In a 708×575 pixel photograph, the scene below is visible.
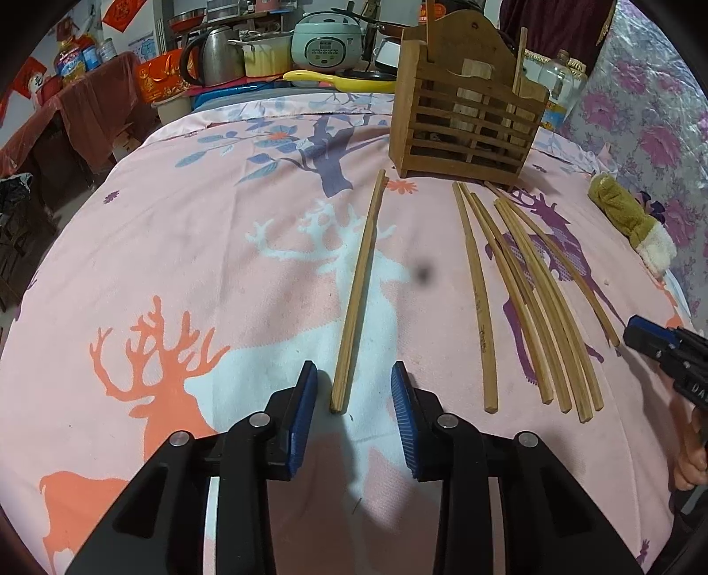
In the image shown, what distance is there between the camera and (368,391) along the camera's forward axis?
123mm

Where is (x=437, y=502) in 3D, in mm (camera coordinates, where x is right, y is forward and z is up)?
(37, 93, -90)

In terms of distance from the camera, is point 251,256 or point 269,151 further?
point 269,151

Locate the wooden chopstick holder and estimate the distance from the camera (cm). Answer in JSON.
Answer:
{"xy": [468, 120], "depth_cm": 19.4}

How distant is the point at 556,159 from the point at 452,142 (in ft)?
1.212

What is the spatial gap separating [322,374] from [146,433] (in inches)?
3.91

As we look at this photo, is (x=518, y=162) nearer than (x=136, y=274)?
No

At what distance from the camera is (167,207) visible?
19.1cm

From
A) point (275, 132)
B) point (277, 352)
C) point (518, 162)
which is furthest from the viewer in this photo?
point (275, 132)

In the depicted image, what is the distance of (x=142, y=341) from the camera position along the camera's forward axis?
0.397 ft

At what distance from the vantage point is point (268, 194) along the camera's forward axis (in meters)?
0.201

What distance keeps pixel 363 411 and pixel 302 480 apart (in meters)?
0.043

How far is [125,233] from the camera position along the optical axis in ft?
0.561

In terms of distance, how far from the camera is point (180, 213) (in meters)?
0.185

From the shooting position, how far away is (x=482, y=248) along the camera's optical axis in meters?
0.189

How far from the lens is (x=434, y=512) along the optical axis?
0.296 ft

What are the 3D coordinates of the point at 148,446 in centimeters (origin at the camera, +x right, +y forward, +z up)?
(-10.2, 9.0, -7.1)

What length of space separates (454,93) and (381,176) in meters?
0.107
